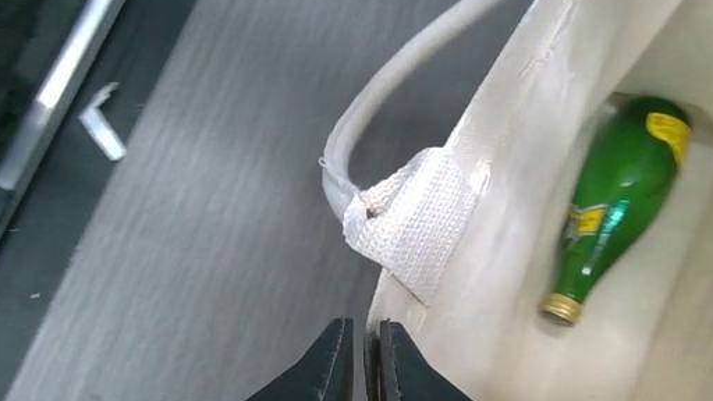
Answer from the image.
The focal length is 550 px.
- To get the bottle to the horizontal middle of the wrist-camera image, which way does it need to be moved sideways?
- left
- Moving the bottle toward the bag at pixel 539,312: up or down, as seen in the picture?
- down
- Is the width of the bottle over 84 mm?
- no
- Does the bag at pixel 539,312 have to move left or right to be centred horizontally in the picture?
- left
